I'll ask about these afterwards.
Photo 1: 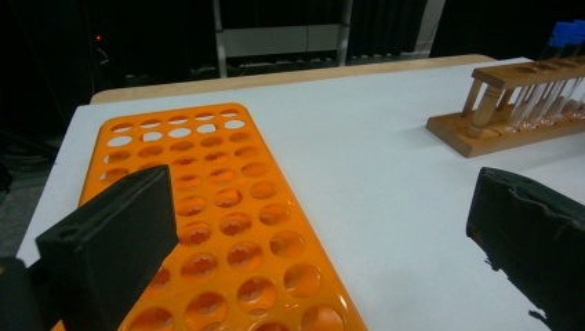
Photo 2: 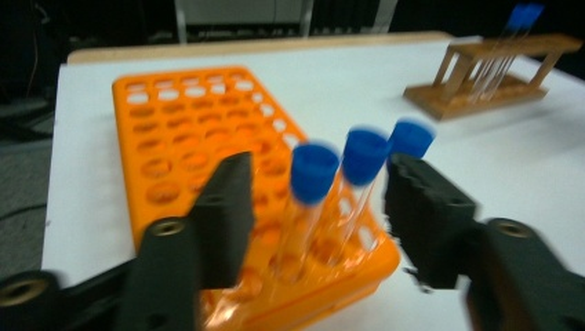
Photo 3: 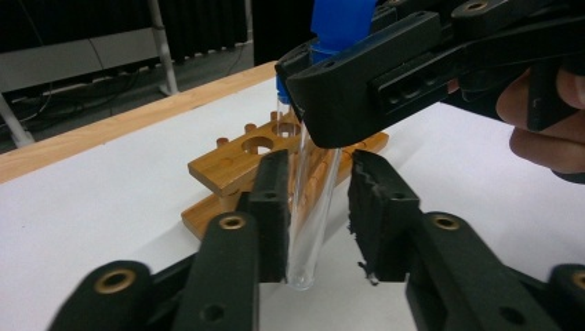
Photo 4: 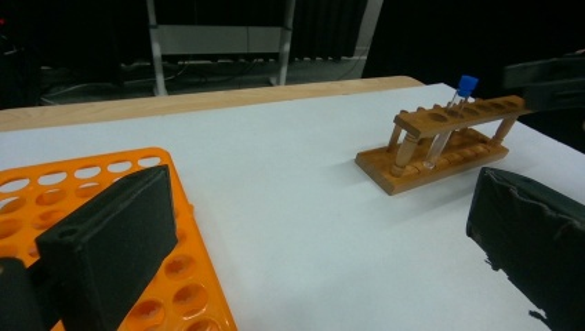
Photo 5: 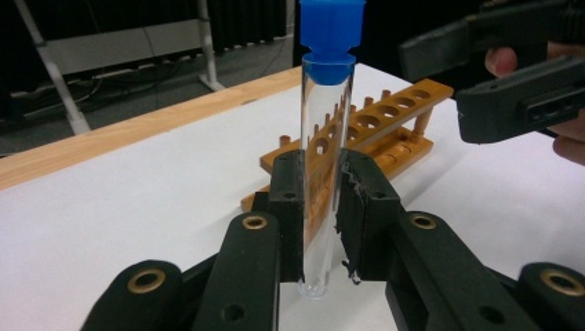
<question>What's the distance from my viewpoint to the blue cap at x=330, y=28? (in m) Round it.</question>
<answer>Maybe 0.06 m.</answer>
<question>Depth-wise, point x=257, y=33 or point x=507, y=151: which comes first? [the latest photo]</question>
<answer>Point x=507, y=151, I think.</answer>
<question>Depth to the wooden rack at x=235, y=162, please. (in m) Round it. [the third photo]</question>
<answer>I'd say 0.20 m.</answer>
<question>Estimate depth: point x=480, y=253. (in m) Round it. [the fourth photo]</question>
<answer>The depth is 0.29 m.</answer>
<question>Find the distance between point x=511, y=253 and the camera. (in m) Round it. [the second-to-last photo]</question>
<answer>Roughly 0.07 m from the viewpoint.</answer>
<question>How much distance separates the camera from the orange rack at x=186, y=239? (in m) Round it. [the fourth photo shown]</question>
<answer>0.20 m.</answer>
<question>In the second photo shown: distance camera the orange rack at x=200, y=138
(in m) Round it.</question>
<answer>About 0.21 m from the camera.</answer>
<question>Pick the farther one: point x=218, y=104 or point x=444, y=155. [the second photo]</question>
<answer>Point x=444, y=155 sits farther back.</answer>
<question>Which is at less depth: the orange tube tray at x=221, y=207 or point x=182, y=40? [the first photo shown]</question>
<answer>the orange tube tray at x=221, y=207</answer>
